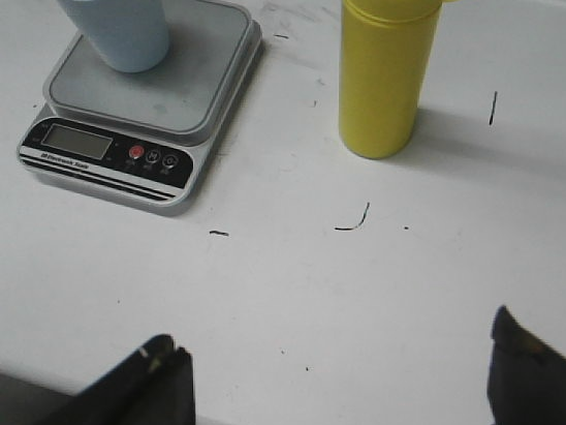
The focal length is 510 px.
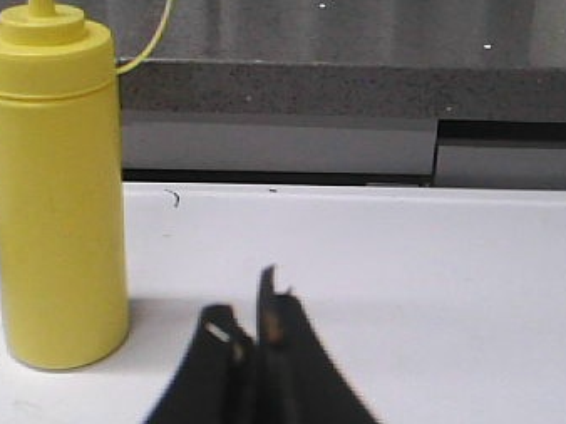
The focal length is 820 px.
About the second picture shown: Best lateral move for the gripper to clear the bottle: right.
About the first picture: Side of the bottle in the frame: right.
